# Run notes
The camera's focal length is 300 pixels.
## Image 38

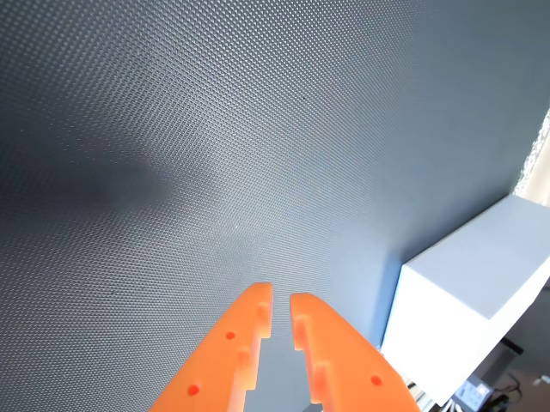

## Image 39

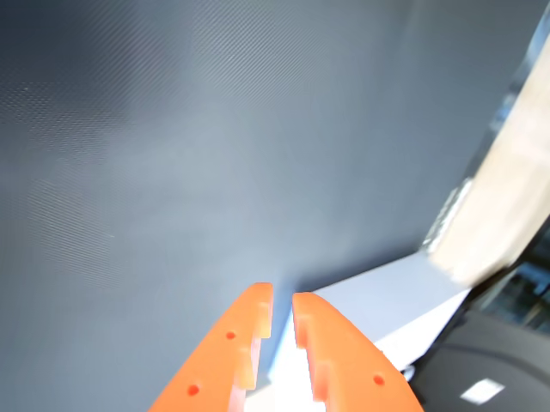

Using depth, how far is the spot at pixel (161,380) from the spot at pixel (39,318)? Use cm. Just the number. 15.8
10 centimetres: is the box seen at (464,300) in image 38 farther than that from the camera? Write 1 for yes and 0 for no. 1
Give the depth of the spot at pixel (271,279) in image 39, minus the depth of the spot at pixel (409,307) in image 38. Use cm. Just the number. -8.1
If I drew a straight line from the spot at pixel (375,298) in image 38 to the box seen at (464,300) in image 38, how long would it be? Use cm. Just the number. 9.5
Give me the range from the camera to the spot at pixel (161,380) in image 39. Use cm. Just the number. 31.3
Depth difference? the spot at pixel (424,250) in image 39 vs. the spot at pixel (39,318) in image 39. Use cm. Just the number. 28.5
